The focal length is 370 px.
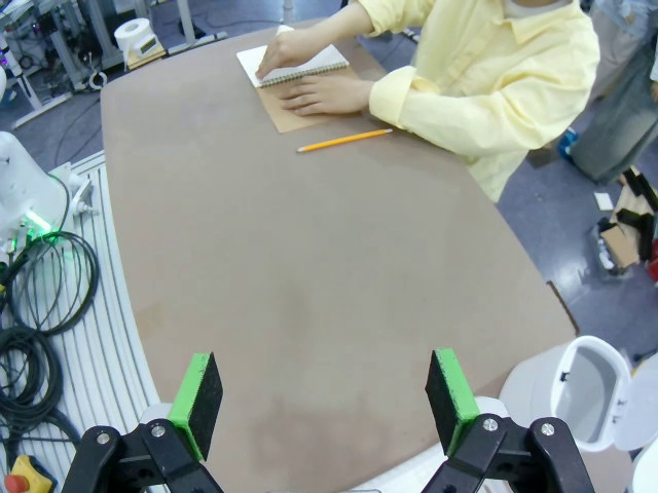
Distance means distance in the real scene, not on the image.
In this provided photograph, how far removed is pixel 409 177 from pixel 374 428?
0.40m

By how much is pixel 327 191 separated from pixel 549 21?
18.97 inches

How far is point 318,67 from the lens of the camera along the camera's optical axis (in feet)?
2.33

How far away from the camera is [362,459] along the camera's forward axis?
1.374 ft

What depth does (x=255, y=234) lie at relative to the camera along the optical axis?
54.3cm

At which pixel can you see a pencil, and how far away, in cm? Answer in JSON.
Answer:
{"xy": [344, 139], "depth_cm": 62.4}

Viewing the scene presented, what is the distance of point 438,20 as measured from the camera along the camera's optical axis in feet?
2.01

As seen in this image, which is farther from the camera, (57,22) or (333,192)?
(57,22)

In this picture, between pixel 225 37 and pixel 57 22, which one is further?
pixel 225 37

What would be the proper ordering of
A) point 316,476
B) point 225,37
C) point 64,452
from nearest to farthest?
point 316,476 < point 64,452 < point 225,37

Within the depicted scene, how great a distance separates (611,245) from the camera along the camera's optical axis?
4.833 feet

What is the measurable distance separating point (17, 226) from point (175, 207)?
0.41 m

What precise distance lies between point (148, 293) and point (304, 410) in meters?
0.27

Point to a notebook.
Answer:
[324,61]

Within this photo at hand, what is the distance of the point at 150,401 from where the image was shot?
55.0 cm

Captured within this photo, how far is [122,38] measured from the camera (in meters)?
0.71

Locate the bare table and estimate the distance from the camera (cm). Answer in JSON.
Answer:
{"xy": [307, 288], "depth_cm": 51.3}

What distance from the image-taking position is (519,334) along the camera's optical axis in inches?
19.62

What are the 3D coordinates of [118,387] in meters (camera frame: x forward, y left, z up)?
(0.556, 0.368, -0.230)

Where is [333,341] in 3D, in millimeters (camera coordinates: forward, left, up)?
(483, -7, -111)
